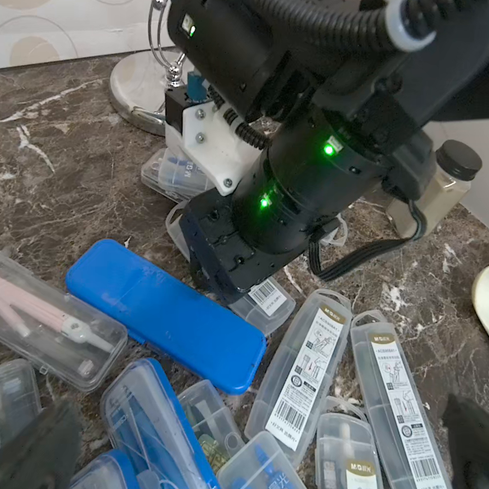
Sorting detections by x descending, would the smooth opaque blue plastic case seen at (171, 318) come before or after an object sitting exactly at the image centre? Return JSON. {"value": "after"}
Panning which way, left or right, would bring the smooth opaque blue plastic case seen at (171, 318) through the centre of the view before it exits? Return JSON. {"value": "left"}
